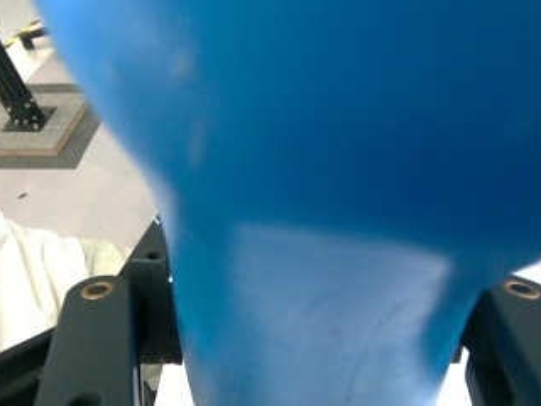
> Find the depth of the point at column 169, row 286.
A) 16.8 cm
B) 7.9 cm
B
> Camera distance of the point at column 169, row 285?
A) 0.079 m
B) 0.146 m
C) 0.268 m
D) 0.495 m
A
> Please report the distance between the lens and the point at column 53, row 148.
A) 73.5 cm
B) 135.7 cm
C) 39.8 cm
B
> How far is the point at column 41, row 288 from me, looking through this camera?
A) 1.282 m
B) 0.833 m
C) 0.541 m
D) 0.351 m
D
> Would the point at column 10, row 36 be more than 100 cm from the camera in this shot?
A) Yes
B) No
A
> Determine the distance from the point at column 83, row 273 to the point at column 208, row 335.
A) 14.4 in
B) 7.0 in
A
